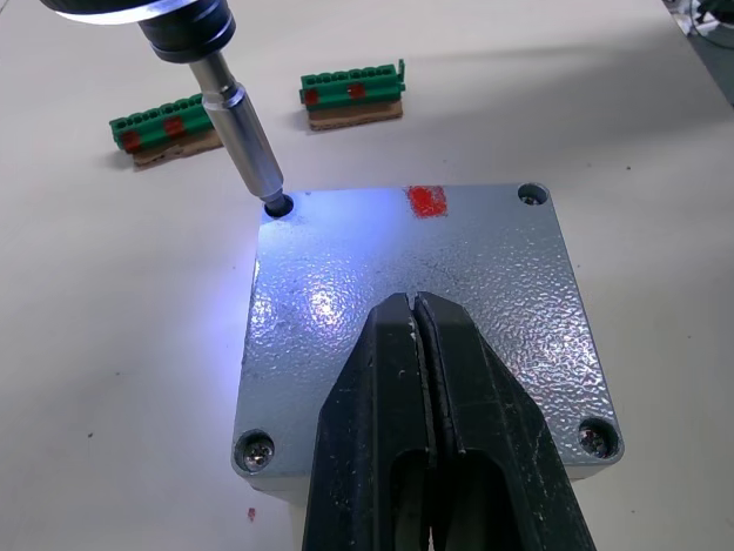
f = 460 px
Which object lies further away from the lens, pixel column 401, row 357 or pixel column 266, row 310? Answer in a sentence. -> Given pixel column 401, row 357 and pixel column 266, row 310, the farther one from the lens is pixel column 266, row 310.
Give a pixel on a grey lid, and its distance along the optical axis in millimetres. -> column 462, row 284, 110 mm
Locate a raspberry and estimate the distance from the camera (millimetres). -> I don't see a raspberry.
How far off is pixel column 516, row 227 from pixel column 464, row 418? A rough figure will do. Answer in a sentence. -> From pixel column 464, row 418 to pixel column 516, row 227 it is 71 mm.
